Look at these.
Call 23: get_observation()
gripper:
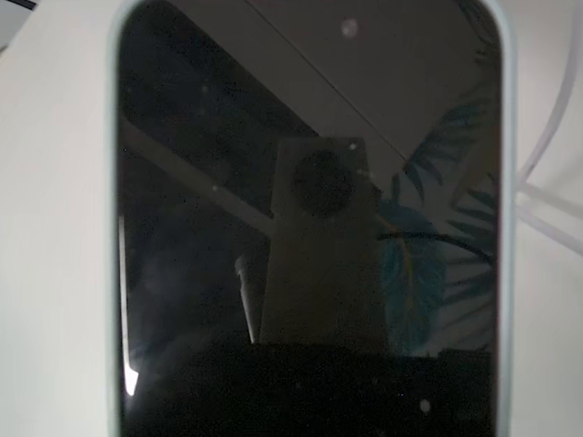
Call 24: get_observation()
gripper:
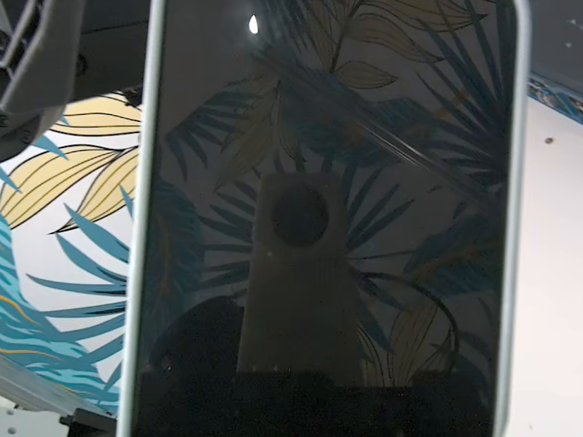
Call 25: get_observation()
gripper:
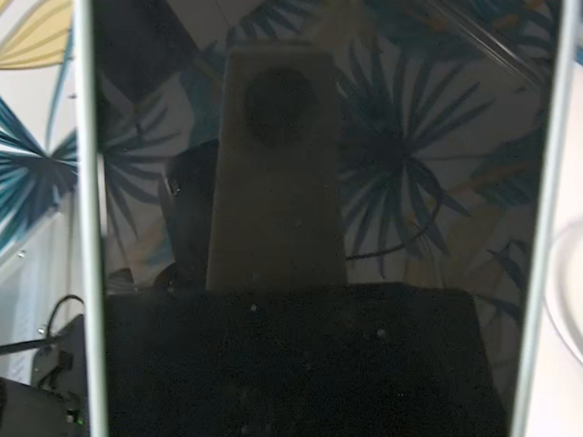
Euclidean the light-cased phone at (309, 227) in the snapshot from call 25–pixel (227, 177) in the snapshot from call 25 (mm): 14
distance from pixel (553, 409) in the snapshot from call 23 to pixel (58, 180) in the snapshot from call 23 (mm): 340
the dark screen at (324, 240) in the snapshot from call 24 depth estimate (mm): 93
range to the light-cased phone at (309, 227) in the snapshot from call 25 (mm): 73
